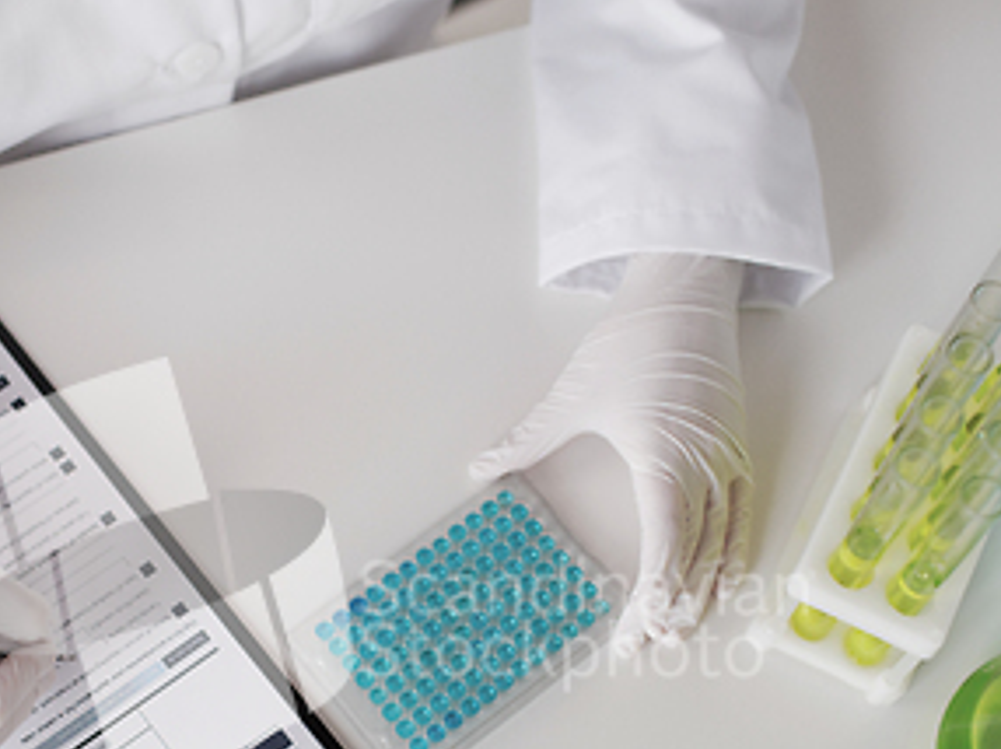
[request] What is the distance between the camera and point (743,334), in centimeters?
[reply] Roughly 68.2 centimeters
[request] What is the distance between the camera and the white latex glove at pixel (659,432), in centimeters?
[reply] Roughly 61.8 centimeters
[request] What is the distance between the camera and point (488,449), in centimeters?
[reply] Roughly 64.1 centimeters
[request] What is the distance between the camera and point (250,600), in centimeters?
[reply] Roughly 61.6 centimeters
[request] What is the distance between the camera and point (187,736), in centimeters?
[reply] Roughly 58.9 centimeters
